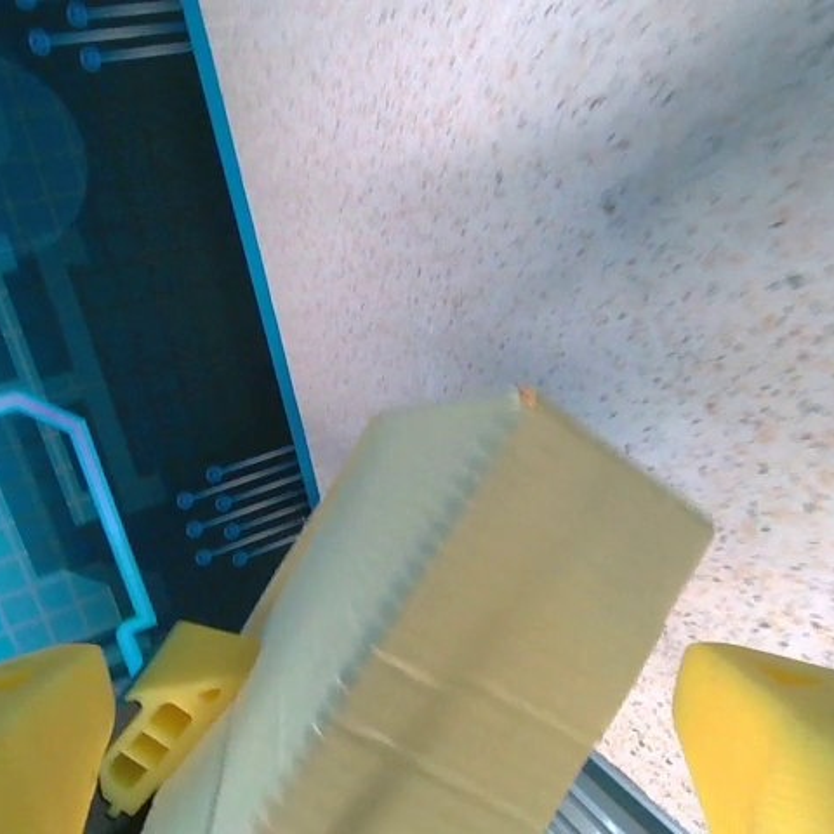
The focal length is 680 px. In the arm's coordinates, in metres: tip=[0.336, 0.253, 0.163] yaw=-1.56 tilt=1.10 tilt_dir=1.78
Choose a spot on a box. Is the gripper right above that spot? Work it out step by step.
Box: pixel (475, 608)
Where the gripper would land: (443, 652)
Gap right in the image: about -0.003 m
Gap up in the image: about 0.004 m
Image right, in the arm's axes = (cos(yaw), sin(yaw)) = (cos(-1.56), sin(-1.56)) = (0.011, -1.000)
Image up, in the arm's axes = (-sin(yaw), cos(yaw)) = (1.000, 0.011)
Move = gap right * image right + gap up * image up = -0.003 * (0.011, -1.000) + 0.004 * (1.000, 0.011) = (0.004, 0.003) m
Target = tip + move = (0.336, 0.253) + (0.004, 0.003) = (0.340, 0.256) m
Length of the move = sqrt(0.004^2 + 0.003^2) = 0.005 m
Lined up (within 0.02 m)? 0.005 < 0.02, so yes
